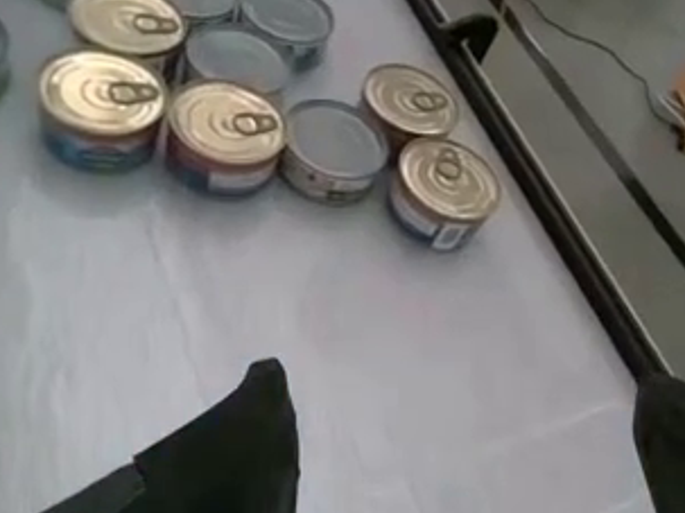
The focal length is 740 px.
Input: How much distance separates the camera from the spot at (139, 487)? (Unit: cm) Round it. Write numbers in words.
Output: seven centimetres
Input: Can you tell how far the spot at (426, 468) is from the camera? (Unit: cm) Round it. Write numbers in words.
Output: forty-six centimetres
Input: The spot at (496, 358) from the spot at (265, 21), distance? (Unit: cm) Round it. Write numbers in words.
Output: thirty-five centimetres
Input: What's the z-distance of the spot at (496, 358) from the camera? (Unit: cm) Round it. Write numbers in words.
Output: fifty-three centimetres
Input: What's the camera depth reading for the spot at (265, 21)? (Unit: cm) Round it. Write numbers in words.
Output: sixty-four centimetres
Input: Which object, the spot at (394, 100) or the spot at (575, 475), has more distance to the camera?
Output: the spot at (394, 100)
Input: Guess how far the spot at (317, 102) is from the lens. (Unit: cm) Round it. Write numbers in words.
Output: sixty centimetres
